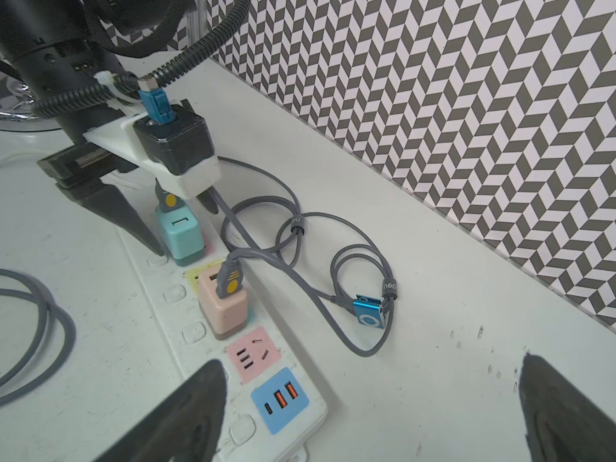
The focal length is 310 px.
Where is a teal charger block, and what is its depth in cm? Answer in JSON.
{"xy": [181, 229], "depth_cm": 28.3}
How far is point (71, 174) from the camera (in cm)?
22.1
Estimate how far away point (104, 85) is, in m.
0.179
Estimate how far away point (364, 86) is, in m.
0.546
